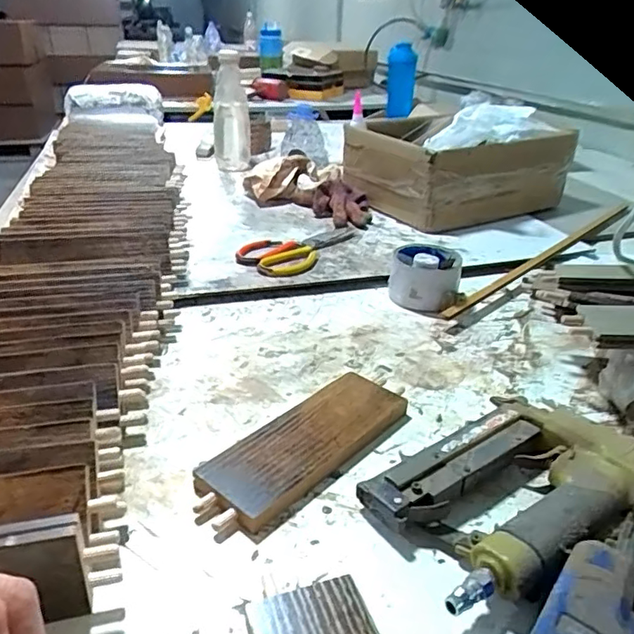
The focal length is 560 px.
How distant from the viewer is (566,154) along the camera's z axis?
0.932m

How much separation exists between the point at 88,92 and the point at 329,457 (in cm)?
158.2

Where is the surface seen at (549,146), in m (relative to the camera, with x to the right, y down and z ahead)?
(0.385, -0.282, 0.927)

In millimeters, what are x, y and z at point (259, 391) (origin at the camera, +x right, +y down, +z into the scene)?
(-53, 69, 521)

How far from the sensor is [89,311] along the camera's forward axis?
528 millimetres

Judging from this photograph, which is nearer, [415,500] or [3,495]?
[3,495]

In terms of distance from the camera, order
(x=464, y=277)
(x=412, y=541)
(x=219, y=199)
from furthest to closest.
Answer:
(x=219, y=199), (x=464, y=277), (x=412, y=541)

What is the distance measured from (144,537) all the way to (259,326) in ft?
0.981

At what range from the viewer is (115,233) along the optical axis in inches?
26.67

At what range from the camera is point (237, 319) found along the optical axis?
645mm

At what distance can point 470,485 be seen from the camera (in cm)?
40.7

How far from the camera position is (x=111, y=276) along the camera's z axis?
59.8cm

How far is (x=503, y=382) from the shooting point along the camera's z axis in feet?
1.798

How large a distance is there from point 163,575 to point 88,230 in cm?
46.9

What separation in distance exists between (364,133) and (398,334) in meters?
0.453

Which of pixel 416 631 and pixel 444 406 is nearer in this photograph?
pixel 416 631

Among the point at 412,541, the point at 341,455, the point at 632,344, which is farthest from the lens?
the point at 632,344

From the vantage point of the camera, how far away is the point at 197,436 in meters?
0.461

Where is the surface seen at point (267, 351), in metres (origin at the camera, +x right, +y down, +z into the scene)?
(-0.051, 0.036, 0.580)

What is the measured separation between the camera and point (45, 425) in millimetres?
381

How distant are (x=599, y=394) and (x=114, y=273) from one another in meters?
0.509

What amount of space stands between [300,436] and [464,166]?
57.0cm

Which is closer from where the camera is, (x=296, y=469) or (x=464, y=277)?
(x=296, y=469)
